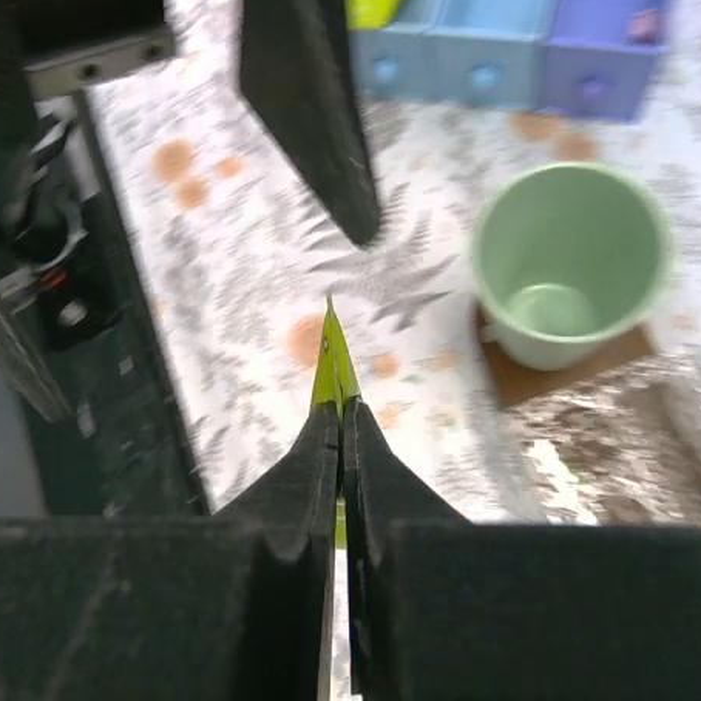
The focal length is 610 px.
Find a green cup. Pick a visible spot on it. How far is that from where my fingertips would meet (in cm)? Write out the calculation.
Where the fingertips would meet: pixel (343, 415), depth ≈ 14.9 cm
Green cup: pixel (573, 241), depth ≈ 33.9 cm
Forward = object depth − fingertip depth = 33.9 − 14.9 = 19.0 cm
Right of the fingertips ≈ 12.7 cm
Down from the fingertips ≈ -7.3 cm
Total distance = √(forward² + right² + down²) = √(19.0² + 12.7² + (-7.3)²) = 24.0 cm
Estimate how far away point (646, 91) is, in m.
0.41
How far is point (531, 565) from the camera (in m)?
0.03
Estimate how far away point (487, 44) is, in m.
0.40
